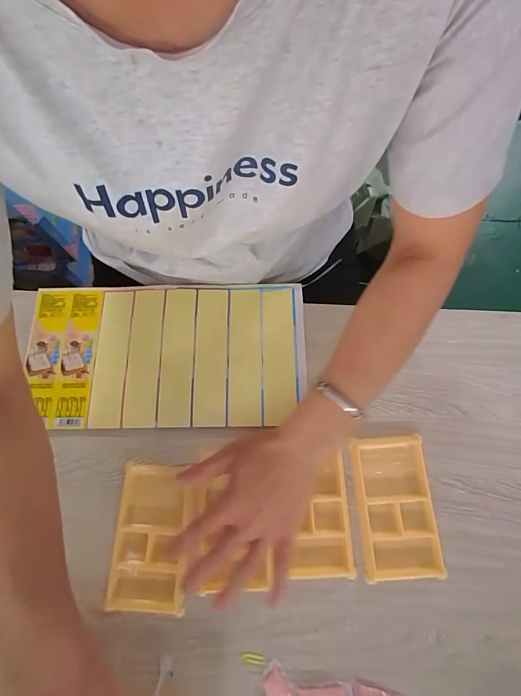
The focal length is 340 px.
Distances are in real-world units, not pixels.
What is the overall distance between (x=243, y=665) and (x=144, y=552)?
0.142m

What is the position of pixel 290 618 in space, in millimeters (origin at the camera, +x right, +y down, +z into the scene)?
(29, 267, 340)

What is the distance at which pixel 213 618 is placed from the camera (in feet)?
1.117

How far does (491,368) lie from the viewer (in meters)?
0.398

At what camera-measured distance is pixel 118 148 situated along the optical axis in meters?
0.205

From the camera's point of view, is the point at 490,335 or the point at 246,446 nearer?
the point at 246,446

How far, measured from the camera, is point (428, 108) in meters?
0.204

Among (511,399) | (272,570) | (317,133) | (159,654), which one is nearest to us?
(317,133)

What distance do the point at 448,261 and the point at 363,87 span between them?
158 mm

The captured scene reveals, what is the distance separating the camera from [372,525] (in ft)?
1.155

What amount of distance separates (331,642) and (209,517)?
0.601ft

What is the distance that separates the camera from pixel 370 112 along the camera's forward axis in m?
0.205

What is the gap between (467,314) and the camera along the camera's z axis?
0.406m

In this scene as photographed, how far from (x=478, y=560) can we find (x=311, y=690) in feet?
0.673

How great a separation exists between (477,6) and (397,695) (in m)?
0.510

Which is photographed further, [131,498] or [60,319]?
[60,319]

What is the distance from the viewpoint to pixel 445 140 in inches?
8.42

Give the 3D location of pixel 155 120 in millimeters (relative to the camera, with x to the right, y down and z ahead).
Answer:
(-59, -128, 194)

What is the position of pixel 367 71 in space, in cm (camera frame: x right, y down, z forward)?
(5.7, -14.7, 18.3)

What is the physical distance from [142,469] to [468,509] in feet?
1.143

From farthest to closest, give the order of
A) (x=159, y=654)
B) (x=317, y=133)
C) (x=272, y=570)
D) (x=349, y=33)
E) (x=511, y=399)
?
(x=511, y=399) > (x=159, y=654) > (x=272, y=570) > (x=317, y=133) > (x=349, y=33)

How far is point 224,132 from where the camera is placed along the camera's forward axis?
19.5 cm

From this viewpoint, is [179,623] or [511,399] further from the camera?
[511,399]
